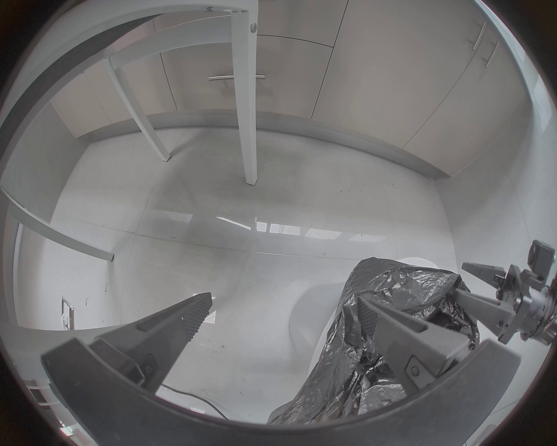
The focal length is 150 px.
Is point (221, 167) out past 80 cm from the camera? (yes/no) no
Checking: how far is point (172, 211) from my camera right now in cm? 36.6 cm
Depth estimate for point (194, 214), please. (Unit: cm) 37.2 cm
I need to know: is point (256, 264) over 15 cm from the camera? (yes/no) yes
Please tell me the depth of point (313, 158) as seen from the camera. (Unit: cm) 50.0 cm
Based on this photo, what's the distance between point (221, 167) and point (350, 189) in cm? 42.7 cm
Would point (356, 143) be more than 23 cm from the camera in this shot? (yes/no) yes
